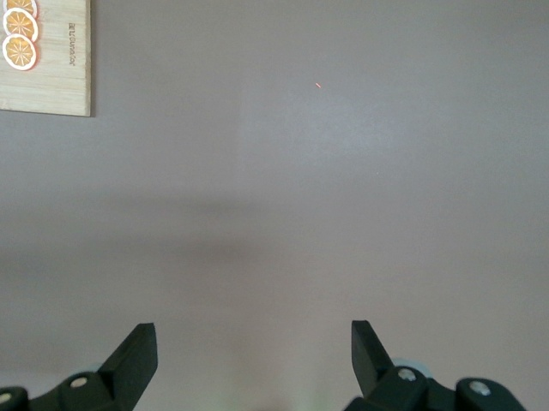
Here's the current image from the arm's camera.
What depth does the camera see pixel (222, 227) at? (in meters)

0.638 meters

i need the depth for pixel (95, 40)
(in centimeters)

58.5 centimeters

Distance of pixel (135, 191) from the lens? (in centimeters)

62.8 centimeters

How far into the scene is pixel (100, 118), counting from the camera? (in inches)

23.9 inches

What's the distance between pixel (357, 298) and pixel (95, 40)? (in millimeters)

685 millimeters

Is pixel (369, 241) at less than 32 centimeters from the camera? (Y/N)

N

